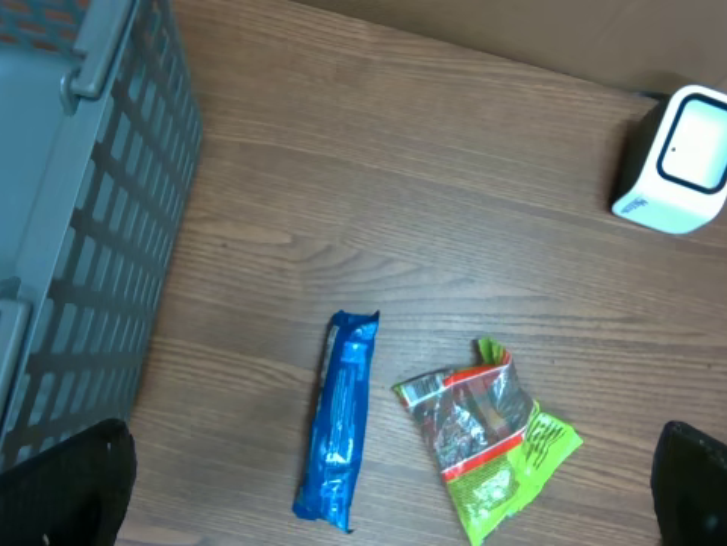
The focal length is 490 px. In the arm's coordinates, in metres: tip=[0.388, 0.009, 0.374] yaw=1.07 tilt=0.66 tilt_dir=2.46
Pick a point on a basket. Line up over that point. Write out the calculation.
Basket: at (37, 214)
Spot straight below the gripper: (329, 385)
Gap right in the picture: about -0.132 m
Gap up in the picture: about 0.077 m
Picture right, in the arm's axes = (cos(yaw), sin(yaw)) = (cos(1.07), sin(1.07)) = (0.480, 0.877)
Picture up, in the arm's axes = (-sin(yaw), cos(yaw)) = (-0.877, 0.480)
Move = gap right * picture right + gap up * picture up = -0.132 * (0.480, 0.877) + 0.077 * (-0.877, 0.480) = (-0.131, -0.079) m
Goal = tip + move = (0.388, 0.009) + (-0.131, -0.079) = (0.257, -0.070) m
Distance to move = sqrt((-0.131)^2 + (-0.079)^2) = 0.153 m
Already lined up (within 0.02 m)? 0.153 >= 0.02, so no
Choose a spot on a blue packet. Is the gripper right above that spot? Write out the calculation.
Blue packet: at (326, 493)
Spot straight below the gripper: (329, 385)
Gap right in the picture: about 0.000 m
Gap up in the picture: about -0.089 m
Picture right, in the arm's axes = (cos(yaw), sin(yaw)) = (cos(1.07), sin(1.07)) = (0.480, 0.877)
Picture up, in the arm's axes = (-sin(yaw), cos(yaw)) = (-0.877, 0.480)
Move = gap right * picture right + gap up * picture up = 0.000 * (0.480, 0.877) + (-0.089) * (-0.877, 0.480) = (0.078, -0.043) m
Goal = tip + move = (0.388, 0.009) + (0.078, -0.043) = (0.466, -0.034) m
Distance to move = sqrt(0.078^2 + (-0.043)^2) = 0.089 m
Lined up (within 0.02 m)? 0.089 >= 0.02, so no
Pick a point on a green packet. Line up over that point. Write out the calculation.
Green packet: at (500, 445)
Spot straight below the gripper: (329, 385)
Gap right in the picture: about 0.151 m
Gap up in the picture: about -0.049 m
Picture right, in the arm's axes = (cos(yaw), sin(yaw)) = (cos(1.07), sin(1.07)) = (0.480, 0.877)
Picture up, in the arm's axes = (-sin(yaw), cos(yaw)) = (-0.877, 0.480)
Move = gap right * picture right + gap up * picture up = 0.151 * (0.480, 0.877) + (-0.049) * (-0.877, 0.480) = (0.115, 0.109) m
Goal = tip + move = (0.388, 0.009) + (0.115, 0.109) = (0.503, 0.118) m
Distance to move = sqrt(0.115^2 + 0.109^2) = 0.158 m
Already lined up (within 0.02 m)? 0.158 >= 0.02, so no
